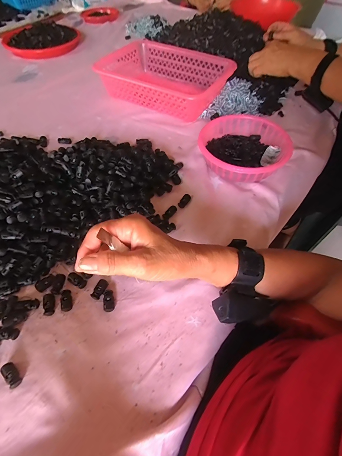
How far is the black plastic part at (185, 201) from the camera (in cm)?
43.6
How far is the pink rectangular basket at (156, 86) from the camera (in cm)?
62.6
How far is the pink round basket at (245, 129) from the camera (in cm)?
48.5
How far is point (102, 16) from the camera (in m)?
0.99
